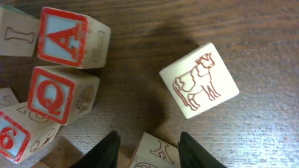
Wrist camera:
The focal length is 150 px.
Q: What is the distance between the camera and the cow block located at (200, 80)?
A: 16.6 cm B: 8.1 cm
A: B
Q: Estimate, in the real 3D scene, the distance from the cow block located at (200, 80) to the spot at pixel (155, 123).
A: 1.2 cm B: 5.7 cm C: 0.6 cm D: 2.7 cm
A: B
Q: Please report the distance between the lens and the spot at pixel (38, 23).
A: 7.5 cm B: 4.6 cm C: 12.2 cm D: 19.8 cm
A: C
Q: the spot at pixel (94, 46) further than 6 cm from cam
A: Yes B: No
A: A
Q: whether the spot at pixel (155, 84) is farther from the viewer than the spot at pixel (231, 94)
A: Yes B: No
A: A
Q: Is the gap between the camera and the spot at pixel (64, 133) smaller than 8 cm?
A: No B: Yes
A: A
